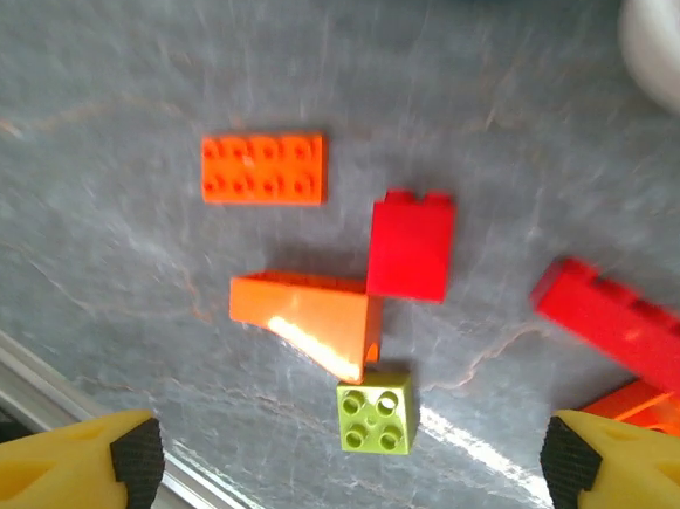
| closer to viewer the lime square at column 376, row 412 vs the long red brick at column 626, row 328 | The long red brick. |
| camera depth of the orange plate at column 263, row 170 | 22 centimeters. |
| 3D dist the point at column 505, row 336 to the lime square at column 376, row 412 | 7 centimeters. |
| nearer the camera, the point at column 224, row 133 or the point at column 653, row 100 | The point at column 653, row 100. |
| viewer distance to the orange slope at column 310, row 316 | 20 centimeters. |
